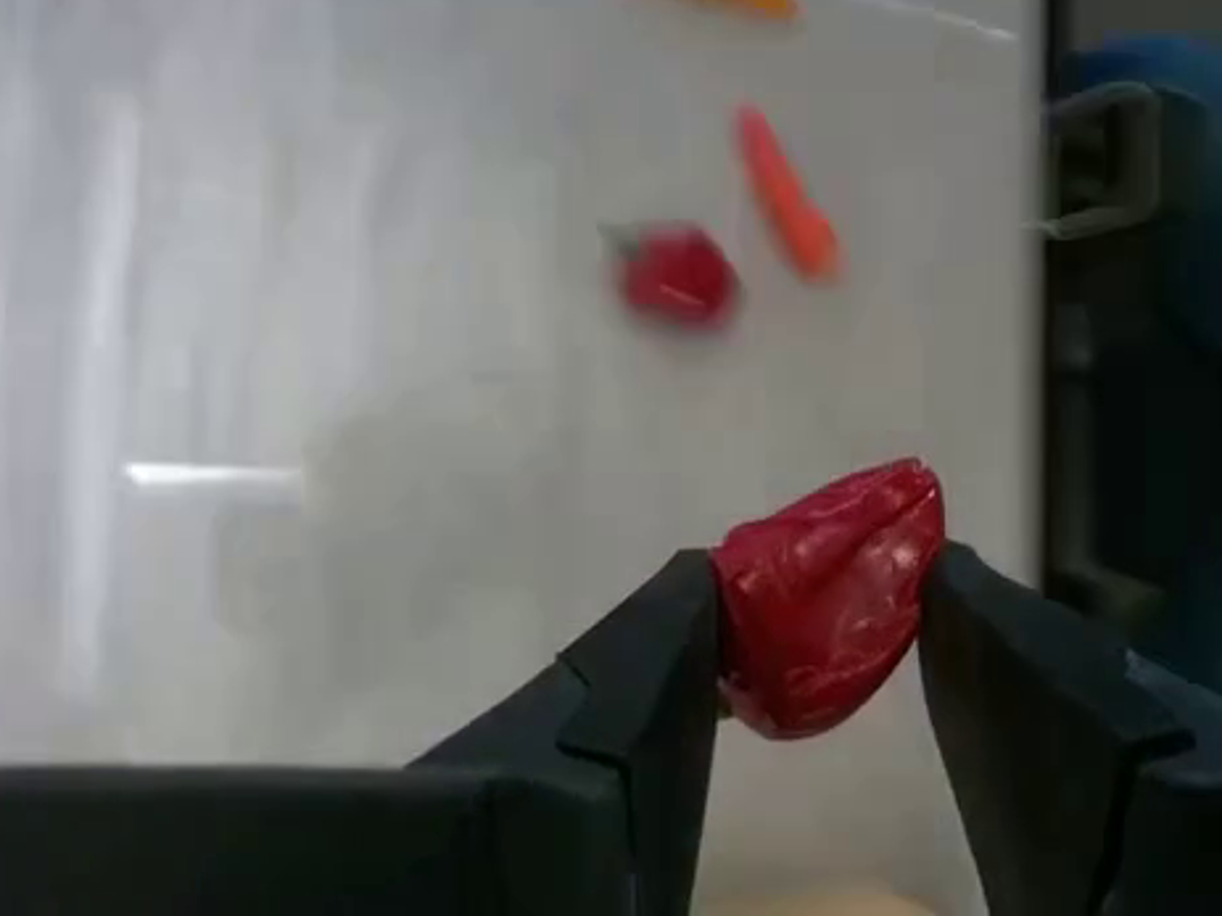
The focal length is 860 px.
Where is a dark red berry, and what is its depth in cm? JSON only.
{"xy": [832, 595], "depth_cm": 9.9}
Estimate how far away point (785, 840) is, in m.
0.27
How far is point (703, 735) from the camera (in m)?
0.09
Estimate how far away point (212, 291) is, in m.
0.21
